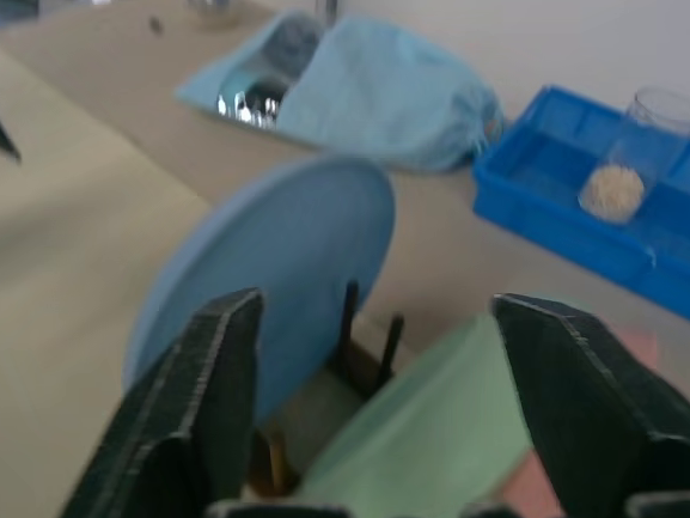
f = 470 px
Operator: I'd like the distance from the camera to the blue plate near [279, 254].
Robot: approx. 21.2 centimetres
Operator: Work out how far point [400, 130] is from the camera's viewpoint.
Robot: approx. 46.6 centimetres
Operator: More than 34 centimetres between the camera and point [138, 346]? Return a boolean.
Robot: false
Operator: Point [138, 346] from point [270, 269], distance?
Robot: approx. 6.8 centimetres
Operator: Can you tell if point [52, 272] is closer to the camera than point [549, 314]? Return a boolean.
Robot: false
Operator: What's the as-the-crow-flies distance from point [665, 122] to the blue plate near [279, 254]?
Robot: approx. 34.7 centimetres
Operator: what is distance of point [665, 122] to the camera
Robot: approx. 37.6 centimetres
